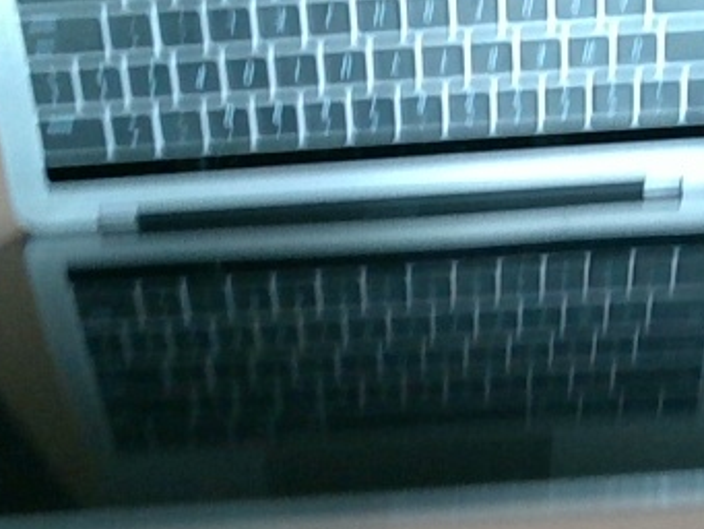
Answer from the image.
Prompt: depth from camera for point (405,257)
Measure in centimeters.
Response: 27.1

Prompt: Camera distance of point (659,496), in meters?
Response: 0.132

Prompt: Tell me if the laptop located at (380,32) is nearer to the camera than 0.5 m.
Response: yes

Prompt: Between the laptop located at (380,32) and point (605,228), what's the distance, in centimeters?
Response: 11.3

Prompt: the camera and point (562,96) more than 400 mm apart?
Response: no

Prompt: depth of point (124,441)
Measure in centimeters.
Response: 16.9

